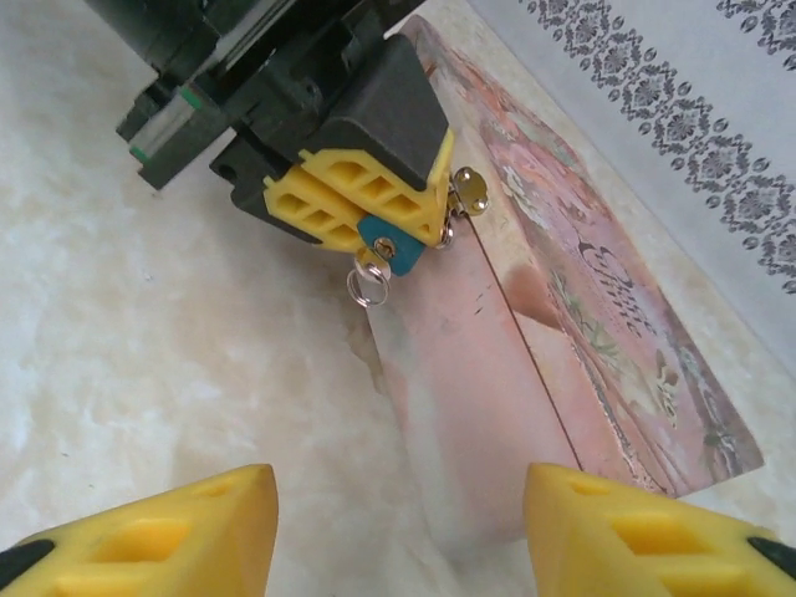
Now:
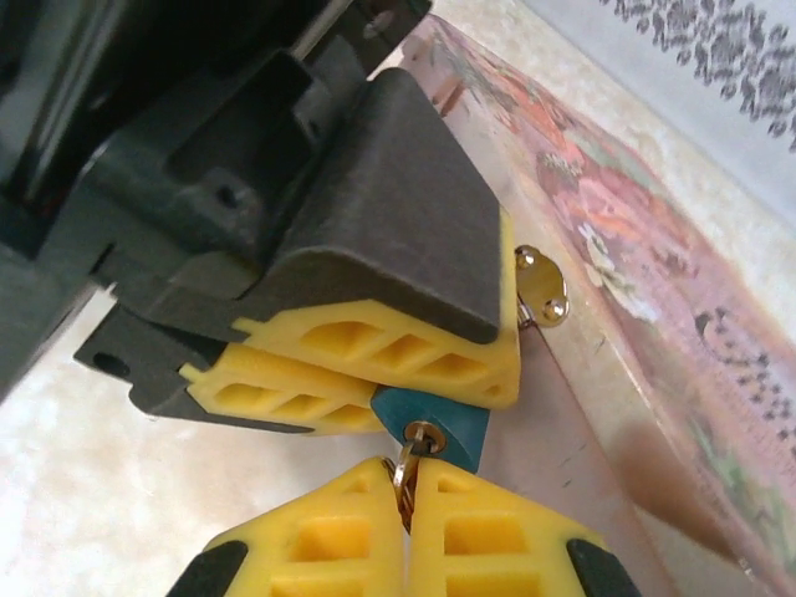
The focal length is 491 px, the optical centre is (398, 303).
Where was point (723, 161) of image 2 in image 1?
[636, 185]
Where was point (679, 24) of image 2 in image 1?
[613, 67]
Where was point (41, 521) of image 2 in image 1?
[54, 335]
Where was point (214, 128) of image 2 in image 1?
moved
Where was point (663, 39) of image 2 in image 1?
[599, 77]
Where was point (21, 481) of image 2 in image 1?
[38, 304]
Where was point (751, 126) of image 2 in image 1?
[659, 158]
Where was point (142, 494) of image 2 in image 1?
[137, 331]
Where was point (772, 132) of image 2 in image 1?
[674, 165]
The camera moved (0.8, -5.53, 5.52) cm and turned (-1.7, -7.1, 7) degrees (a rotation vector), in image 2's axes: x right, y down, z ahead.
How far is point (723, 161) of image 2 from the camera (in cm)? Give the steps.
In image 1: (636, 185)
Lens distortion: small
With the camera's turn undone = (636, 185) rotated by (1.7, 7.1, -7) degrees = (700, 126)
Shift in y = 126 - 161 = -35 px
Pixels from centre = 126 - 303 = -177 px
Depth = (focal length * move down - pixels from centre * move ahead) / shift = (491 * (-5.53) - (-177) * 5.52) / (-35) = (-2715.23 - (-977.04)) / (-35) = -1738.19 / (-35) = 49.7 cm
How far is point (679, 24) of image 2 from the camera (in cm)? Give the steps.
In image 1: (613, 67)
Lens distortion: small
With the camera's turn undone = (613, 67) rotated by (1.7, 7.1, -7) degrees = (659, 3)
Shift in y = 3 - 24 = -21 px
Pixels from centre = 3 - 303 = -300 px
Depth = (focal length * move down - pixels from centre * move ahead) / shift = (491 * (-5.53) - (-300) * 5.52) / (-21) = (-2715.23 - (-1656)) / (-21) = -1059.23 / (-21) = 50.4 cm
